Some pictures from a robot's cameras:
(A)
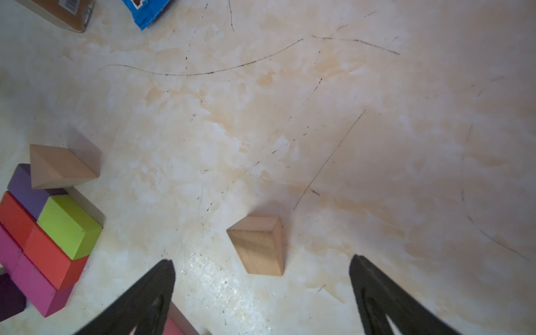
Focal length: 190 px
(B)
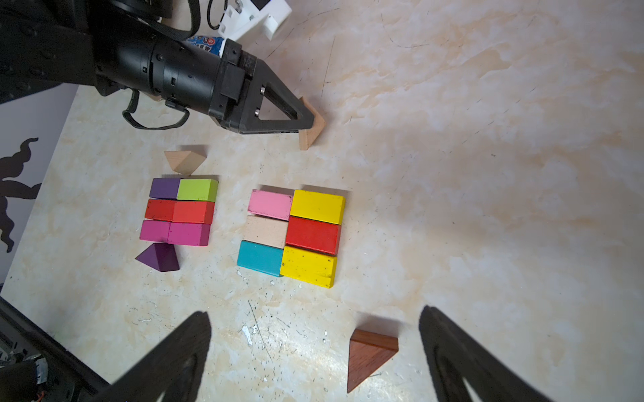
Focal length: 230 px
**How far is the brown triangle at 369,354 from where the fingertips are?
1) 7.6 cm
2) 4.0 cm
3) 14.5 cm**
3) 14.5 cm

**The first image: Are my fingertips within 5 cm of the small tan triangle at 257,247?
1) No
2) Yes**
2) Yes

